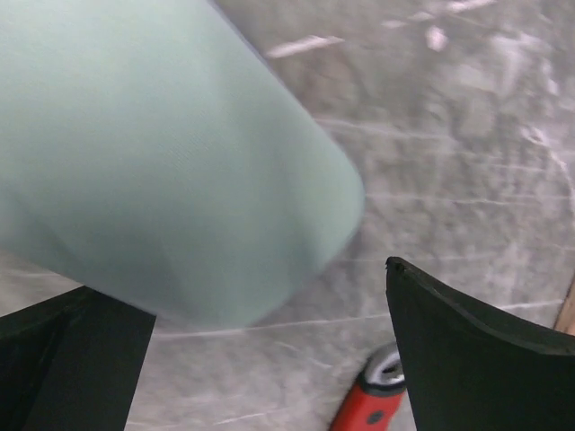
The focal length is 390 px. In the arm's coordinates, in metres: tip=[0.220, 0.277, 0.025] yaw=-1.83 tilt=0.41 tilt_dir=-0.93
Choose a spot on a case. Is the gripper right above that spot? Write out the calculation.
Case: at (106, 153)
Going straight down, the gripper lands at: (268, 253)
Gap right in the image ≈ -0.050 m
Gap up in the image ≈ 0.048 m
Image right, in the arm's axes = (cos(yaw), sin(yaw)) = (cos(-1.83), sin(-1.83)) = (-0.256, -0.967)
Image up, in the arm's axes = (-sin(yaw), cos(yaw)) = (0.967, -0.256)
Move = gap right * image right + gap up * image up = -0.050 * (-0.256, -0.967) + 0.048 * (0.967, -0.256) = (0.059, 0.036) m
New position = tip + move = (0.220, 0.277) + (0.059, 0.036) = (0.279, 0.313) m
Distance to move = sqrt(0.059^2 + 0.036^2) = 0.069 m
Lined up (within 0.02 m)? 0.069 >= 0.02, so no
